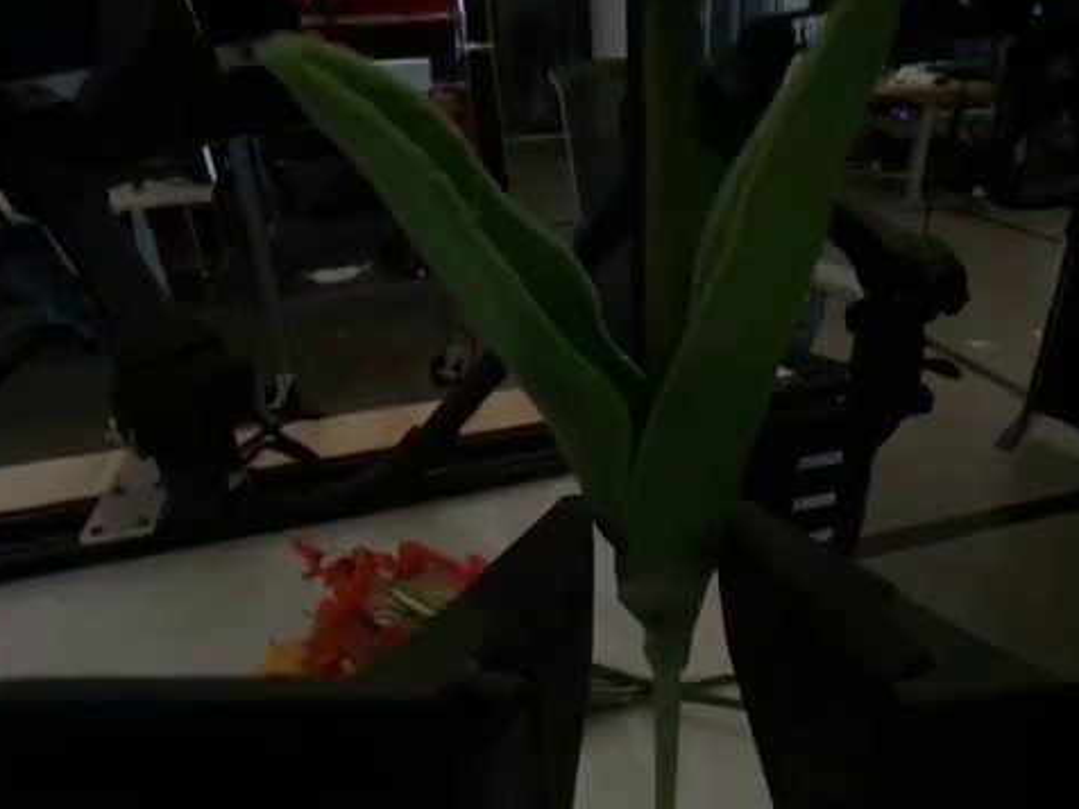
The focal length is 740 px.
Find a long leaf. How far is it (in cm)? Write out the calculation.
Pixel: (574, 393)
Edge pixels: (325, 70), (625, 474)
Span in the image = √((625 - 325)² + (474 - 70)²) = 503 px
Real span ≈ 6.5 cm
Distance from the camera = focal length · real span / span in the image = 740 · 6.5 / 503 = 9.6 cm
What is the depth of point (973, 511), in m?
1.972
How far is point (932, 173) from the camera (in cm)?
466.0
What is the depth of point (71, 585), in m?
0.513
